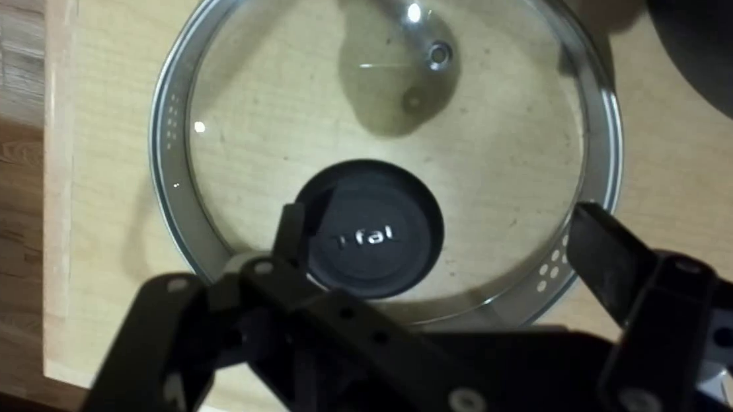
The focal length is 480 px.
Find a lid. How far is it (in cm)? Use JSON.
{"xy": [387, 52], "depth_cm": 22.2}
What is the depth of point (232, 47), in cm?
23.0
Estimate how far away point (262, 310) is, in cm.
10.8
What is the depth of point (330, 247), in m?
0.16
